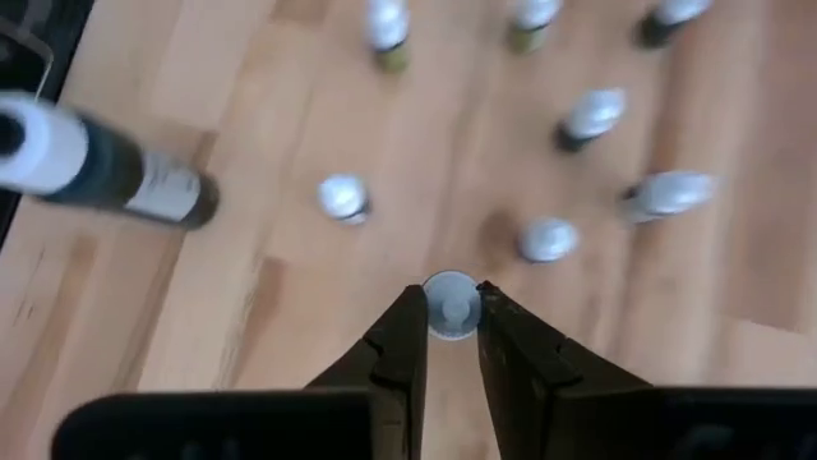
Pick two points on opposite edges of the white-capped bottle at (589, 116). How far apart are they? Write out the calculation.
Actual span ≈ 1.8 cm
Opposite edges: (577, 104), (605, 132)
Span in pixels = √((605 − 577)² + (132 − 104)²) = 40 px
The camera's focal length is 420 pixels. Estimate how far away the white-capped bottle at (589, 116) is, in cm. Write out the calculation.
Distance = focal length × actual span ÷ span in pixels = 420 × 1.8 ÷ 40 = 18.9 cm
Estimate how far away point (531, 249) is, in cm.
18.0
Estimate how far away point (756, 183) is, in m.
0.207
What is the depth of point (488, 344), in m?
0.089
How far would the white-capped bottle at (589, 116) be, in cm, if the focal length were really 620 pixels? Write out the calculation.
Distance = focal length × actual span ÷ span in pixels = 620 × 1.8 ÷ 40 = 27.9 cm
